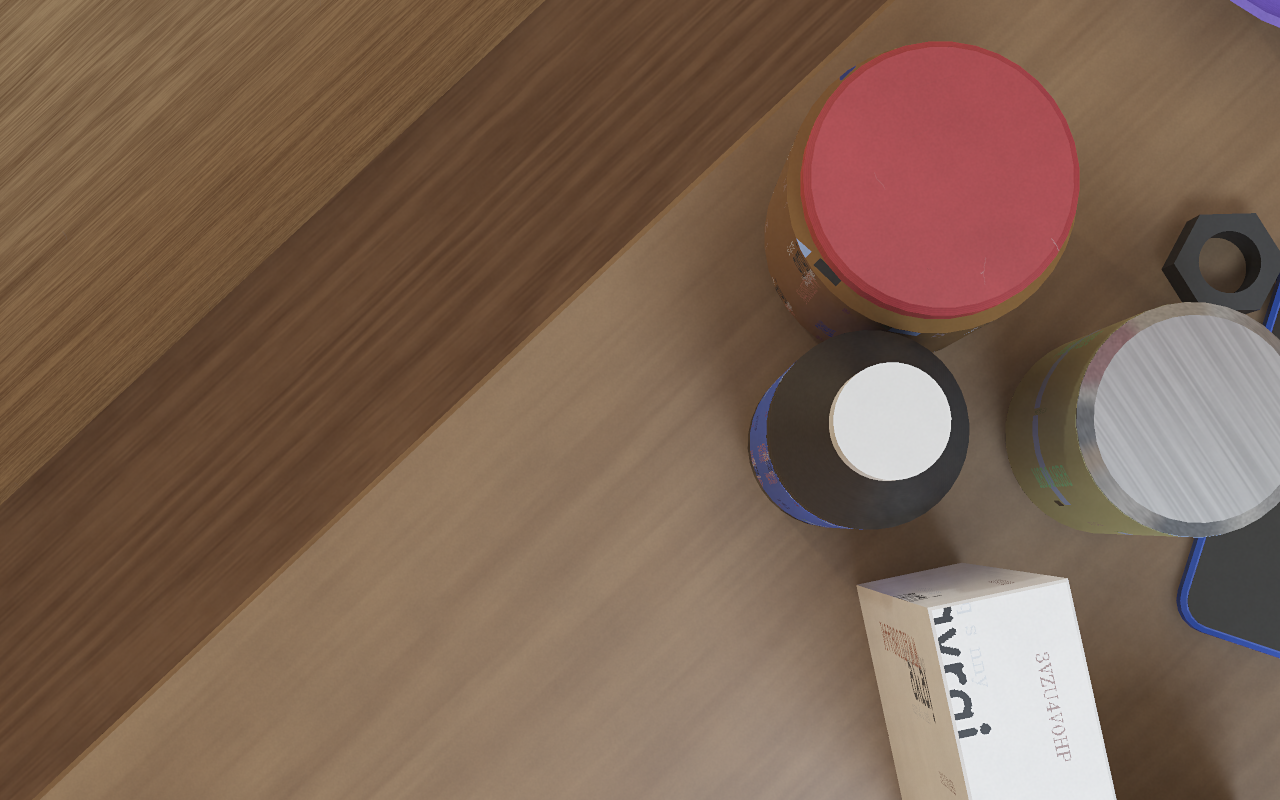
- the nut at pixel (1247, 242) distance from viewpoint (centimetres): 69.1
- line length the nut at pixel (1247, 242) to the surface at (334, 289) (centimetres): 97.5
- foreground pick, the surface at (650, 246) vs the jar at pixel (922, 196): jar at pixel (922, 196)
- the surface at (143, 431) observed depth (centimetres): 155.9
